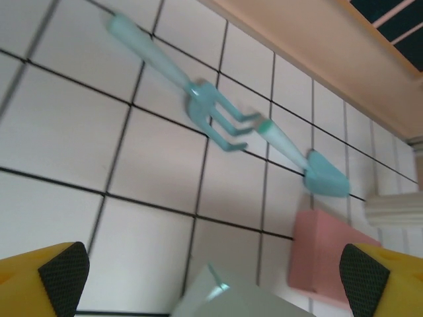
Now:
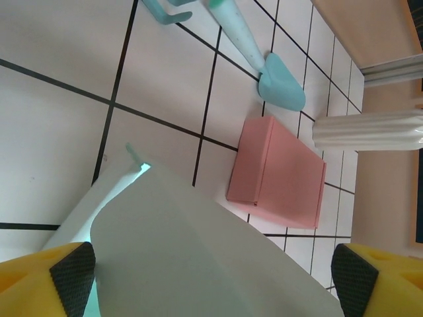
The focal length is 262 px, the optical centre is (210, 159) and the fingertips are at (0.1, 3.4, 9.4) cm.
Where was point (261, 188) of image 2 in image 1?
[318, 276]
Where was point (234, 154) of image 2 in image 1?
[290, 243]
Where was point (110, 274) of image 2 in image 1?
out of view
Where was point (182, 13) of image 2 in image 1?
[240, 144]
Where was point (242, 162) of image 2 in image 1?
[299, 251]
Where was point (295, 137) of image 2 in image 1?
[345, 224]
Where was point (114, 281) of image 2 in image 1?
out of view
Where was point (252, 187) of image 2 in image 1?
[310, 276]
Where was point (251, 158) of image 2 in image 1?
[306, 247]
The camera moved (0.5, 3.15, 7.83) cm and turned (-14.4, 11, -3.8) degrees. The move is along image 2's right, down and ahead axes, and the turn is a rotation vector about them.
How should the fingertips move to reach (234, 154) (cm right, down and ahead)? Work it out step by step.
In image 1: (290, 243)
Lens distortion: small
Corrected for the turn = (290, 243) rotated by (14.4, -11, 3.8) degrees = (232, 176)
Disparity in y = 176 - 154 = 22 px
Pixels from centre = 176 - 159 = 17 px
Depth = (focal length * move down - pixels from centre * move ahead) / disparity = (262 * 3.15 - 17 * 7.83) / 22 = (825.3 - 133.11) / 22 = 692.19 / 22 = 31.5 cm
Right of the camera = (x - centre x) * depth / focal length = (234 - 210) * 31.5 / 262 = 2.9 cm
Down from the camera = (y - centre y) * depth / focal length = (154 - 159) * 31.5 / 262 = -0.6 cm
From the fingertips = (right, down, depth) - fingertips = (2.9, -0.6, 31.5) - (0.1, 3.4, 9.4) = (2.8, -4.0, 22.1) cm
If I closed now, would that point be between the fingertips? no
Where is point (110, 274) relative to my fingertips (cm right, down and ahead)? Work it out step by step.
In image 1: out of view, so can't triangulate
Depth: about 9.5 cm
Right of the camera = (x - centre x) * depth / focal length = (110 - 210) * 9.5 / 262 = -3.6 cm
Down from the camera = (y - centre y) * depth / focal length = (274 - 159) * 9.5 / 262 = 4.2 cm
From the fingertips = (right, down, depth) - fingertips = (-3.6, 4.2, 9.5) - (0.1, 3.4, 9.4) = (-3.7, 0.8, 0.1) cm
If I closed now, would that point be between the fingertips? maybe
